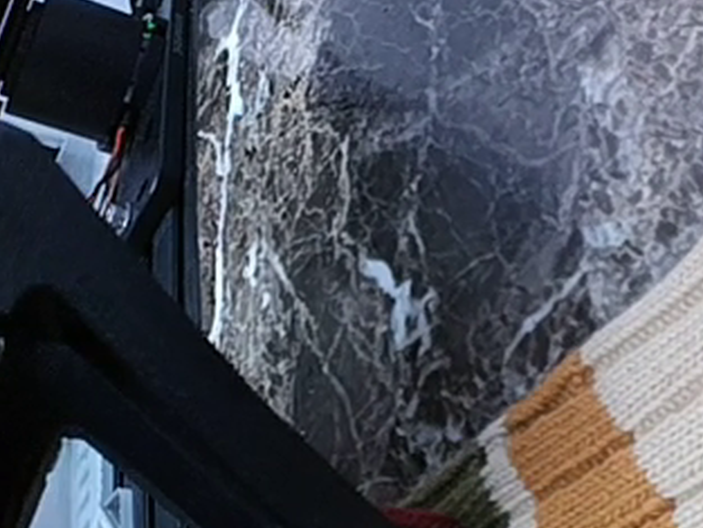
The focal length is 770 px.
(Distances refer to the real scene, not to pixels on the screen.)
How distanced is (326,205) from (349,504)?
0.10 m

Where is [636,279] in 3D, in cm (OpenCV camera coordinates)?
(3.7, 0.2, 9.6)

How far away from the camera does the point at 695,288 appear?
8.1 cm

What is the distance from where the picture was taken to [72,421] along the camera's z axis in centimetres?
9.0

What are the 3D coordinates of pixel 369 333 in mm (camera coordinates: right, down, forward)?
(3, 13, 147)

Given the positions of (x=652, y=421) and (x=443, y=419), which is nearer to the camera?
(x=652, y=421)

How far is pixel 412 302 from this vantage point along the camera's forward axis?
0.452ft

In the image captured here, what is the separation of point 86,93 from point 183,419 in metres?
0.28

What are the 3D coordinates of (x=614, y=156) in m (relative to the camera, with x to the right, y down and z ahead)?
(0.037, -0.016, 0.105)

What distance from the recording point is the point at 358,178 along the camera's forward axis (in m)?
0.17

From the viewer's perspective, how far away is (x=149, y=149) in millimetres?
296

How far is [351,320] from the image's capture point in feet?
0.51

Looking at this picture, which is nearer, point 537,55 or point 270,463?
point 270,463

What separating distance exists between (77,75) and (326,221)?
197 mm

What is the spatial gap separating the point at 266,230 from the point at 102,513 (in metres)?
0.13

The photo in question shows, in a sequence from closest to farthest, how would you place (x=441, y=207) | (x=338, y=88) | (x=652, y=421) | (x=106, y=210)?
(x=652, y=421)
(x=441, y=207)
(x=338, y=88)
(x=106, y=210)

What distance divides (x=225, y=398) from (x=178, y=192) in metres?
0.20

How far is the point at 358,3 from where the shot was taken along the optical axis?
0.628 feet

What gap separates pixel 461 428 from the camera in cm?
11.8

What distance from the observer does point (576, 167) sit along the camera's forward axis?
0.365 feet

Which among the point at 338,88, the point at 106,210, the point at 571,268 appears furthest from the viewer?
the point at 106,210

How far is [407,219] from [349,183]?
0.03m

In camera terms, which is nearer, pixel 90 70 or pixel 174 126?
pixel 174 126
